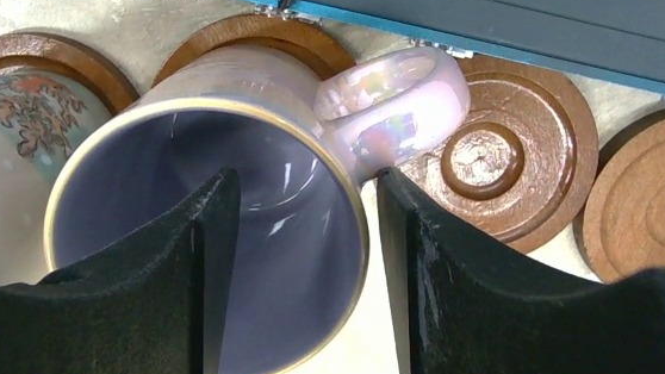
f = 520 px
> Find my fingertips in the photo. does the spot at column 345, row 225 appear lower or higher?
lower
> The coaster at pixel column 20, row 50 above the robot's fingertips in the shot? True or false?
true
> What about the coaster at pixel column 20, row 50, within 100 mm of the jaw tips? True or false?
false
